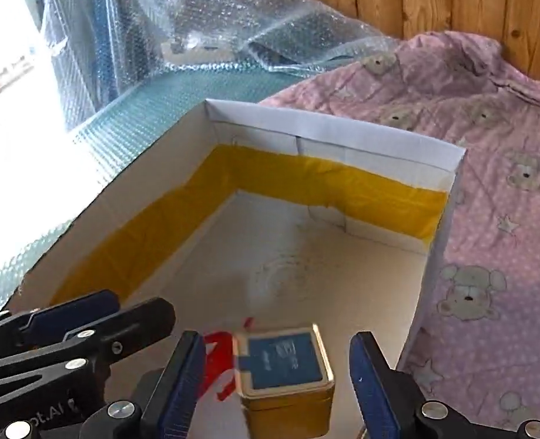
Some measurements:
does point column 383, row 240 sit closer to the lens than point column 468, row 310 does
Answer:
no
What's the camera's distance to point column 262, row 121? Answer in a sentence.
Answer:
Along the camera's viewing axis, point column 262, row 121 is 11.4 inches out.
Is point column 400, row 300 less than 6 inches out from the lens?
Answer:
no
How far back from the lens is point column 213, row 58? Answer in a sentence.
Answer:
Point column 213, row 58 appears at a camera distance of 26.4 inches.
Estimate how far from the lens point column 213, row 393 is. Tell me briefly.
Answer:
The scene depth at point column 213, row 393 is 9.9 inches.
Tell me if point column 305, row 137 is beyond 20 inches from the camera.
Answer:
no
